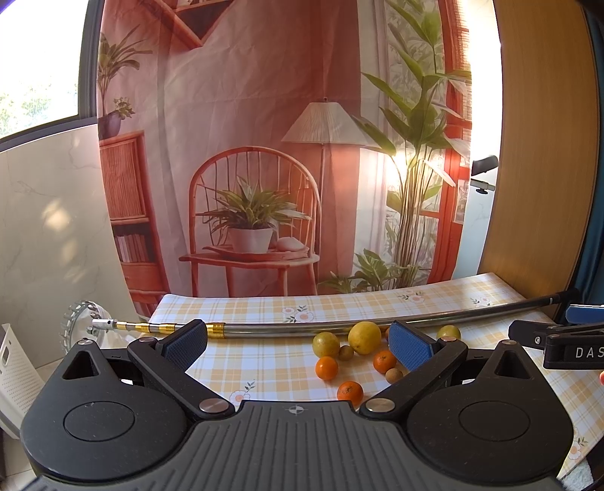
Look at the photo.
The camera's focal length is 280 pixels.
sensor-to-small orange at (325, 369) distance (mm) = 404
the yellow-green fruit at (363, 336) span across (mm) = 57
